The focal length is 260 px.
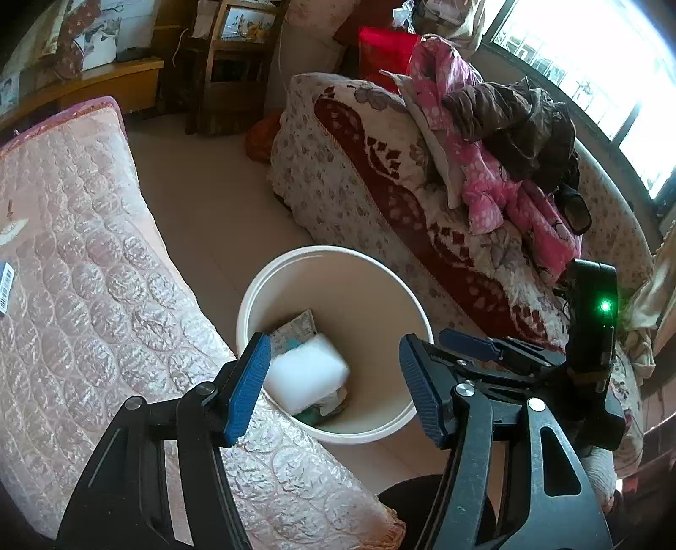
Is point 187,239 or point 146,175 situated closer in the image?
point 187,239

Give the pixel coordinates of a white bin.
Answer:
(333, 250)

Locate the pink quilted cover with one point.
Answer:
(85,296)

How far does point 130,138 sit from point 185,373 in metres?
1.402

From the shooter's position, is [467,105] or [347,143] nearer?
[467,105]

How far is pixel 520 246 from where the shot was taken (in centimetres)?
52.1

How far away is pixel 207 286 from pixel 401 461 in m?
0.715

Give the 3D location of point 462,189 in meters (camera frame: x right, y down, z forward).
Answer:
(0.276, -0.187, 0.491)

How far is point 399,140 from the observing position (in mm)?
523

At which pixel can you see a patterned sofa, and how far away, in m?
(380, 178), 0.551 m

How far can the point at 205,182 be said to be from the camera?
878 mm

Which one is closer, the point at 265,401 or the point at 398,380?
the point at 265,401

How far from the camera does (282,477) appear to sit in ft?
0.404

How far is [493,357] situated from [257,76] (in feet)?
4.890

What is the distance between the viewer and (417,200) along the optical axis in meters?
0.524

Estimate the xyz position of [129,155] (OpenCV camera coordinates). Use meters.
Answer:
(-0.286, -0.168, 0.249)

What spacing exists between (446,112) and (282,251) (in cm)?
62.1

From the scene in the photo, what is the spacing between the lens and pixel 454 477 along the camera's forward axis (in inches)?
1.61

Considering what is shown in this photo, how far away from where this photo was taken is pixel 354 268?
0.394m

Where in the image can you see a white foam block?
[306,374]

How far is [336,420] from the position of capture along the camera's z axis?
408 mm
